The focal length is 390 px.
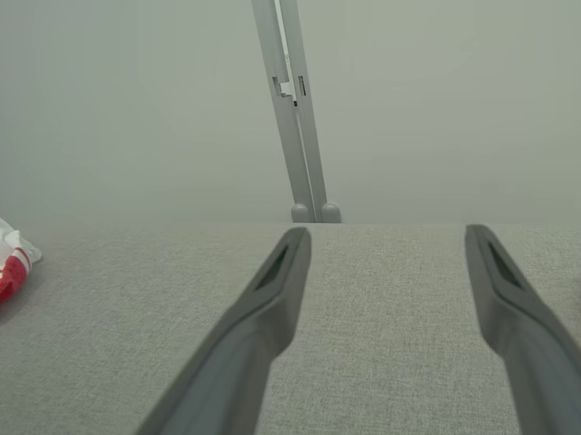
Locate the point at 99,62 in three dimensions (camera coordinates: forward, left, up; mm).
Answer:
(851, 374, 310)

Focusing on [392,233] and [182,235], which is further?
[182,235]

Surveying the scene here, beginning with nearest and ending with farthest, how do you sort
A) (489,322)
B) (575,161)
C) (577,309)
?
(489,322) < (577,309) < (575,161)

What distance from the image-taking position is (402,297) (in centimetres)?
32.4

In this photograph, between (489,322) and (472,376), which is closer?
(489,322)

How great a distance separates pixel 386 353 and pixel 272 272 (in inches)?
8.30

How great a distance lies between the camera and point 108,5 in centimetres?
78.8

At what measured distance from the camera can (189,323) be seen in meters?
0.352

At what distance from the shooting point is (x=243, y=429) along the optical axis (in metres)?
0.070

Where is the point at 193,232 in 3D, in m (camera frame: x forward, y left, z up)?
(0.529, 0.119, -0.020)

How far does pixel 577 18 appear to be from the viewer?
52.2 centimetres

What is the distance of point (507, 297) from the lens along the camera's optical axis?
77mm

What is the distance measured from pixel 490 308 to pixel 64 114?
3.398 feet

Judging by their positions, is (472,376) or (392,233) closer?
(472,376)

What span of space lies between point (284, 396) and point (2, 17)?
0.980 meters

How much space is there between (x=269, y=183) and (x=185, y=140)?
196 mm

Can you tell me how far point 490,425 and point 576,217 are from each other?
0.639m

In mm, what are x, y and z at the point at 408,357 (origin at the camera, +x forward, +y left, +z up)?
(267, -83, -101)

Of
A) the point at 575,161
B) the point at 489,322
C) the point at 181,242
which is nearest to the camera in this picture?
the point at 489,322

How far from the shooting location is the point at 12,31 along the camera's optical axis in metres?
0.880

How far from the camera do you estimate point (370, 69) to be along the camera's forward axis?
0.676 meters

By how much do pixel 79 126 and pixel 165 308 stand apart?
71.6 centimetres

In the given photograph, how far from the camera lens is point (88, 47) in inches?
33.21
